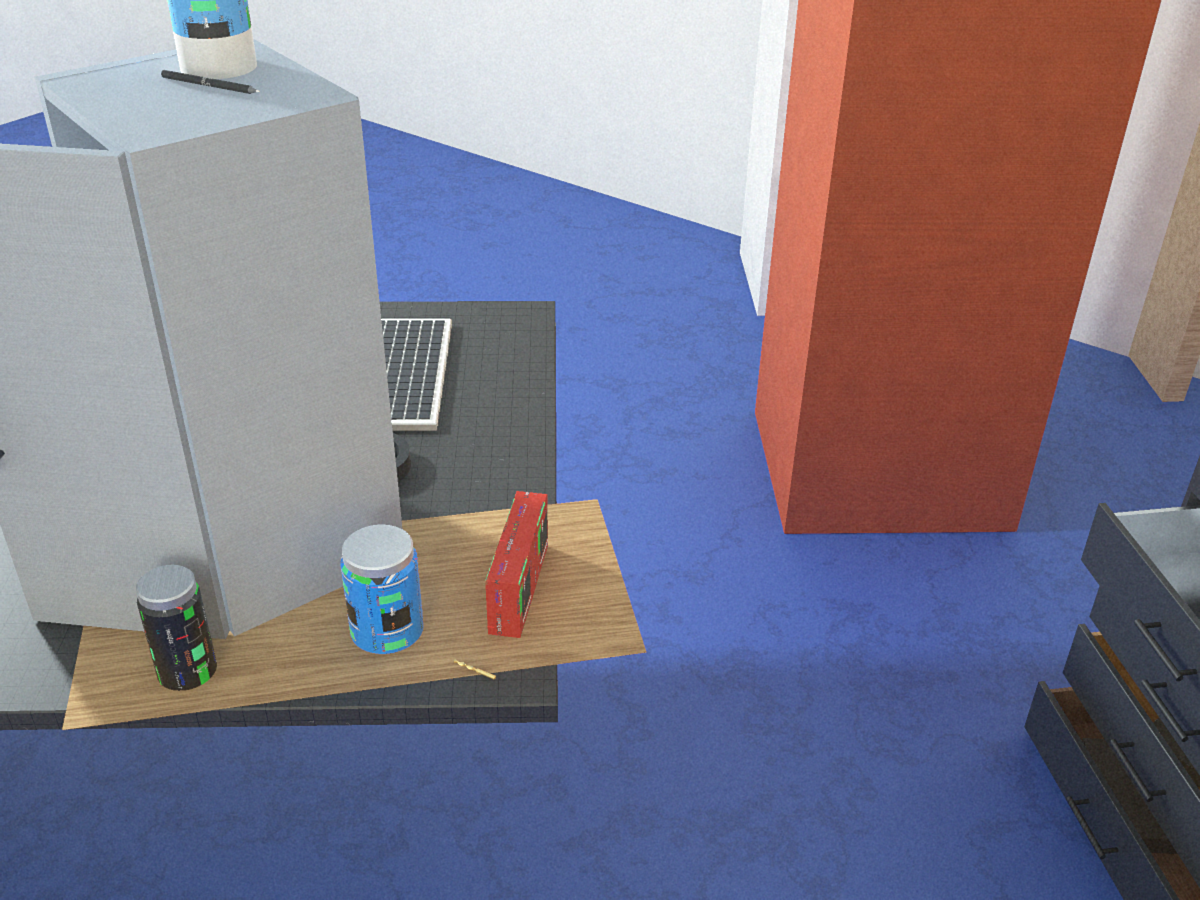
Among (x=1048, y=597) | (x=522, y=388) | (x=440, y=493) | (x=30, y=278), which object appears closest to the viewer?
(x=30, y=278)

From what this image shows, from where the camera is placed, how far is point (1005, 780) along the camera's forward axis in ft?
7.095

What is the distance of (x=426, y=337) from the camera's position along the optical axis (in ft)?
6.325

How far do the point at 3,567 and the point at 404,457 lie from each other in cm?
50.7

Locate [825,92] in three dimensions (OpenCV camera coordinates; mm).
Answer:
(416, -659, 2264)

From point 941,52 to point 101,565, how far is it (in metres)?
1.578

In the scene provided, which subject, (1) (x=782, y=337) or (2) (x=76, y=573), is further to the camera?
(1) (x=782, y=337)

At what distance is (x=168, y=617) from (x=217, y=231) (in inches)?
15.86

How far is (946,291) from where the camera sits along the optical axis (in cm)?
236.8

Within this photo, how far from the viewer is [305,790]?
83.55 inches

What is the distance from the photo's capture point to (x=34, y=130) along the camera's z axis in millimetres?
4584

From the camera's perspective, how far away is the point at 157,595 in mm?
1261

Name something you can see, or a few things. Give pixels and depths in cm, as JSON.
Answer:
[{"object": "jar", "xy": [382, 589], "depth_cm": 132.1}, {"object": "keyboard", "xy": [415, 370], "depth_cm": 184.5}]

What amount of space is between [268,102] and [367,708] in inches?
24.85

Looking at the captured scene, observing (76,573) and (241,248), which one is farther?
(76,573)

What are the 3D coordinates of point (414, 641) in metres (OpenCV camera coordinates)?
(-0.210, 0.217, 1.390)

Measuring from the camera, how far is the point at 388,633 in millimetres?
1359

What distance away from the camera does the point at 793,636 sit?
2.449 meters
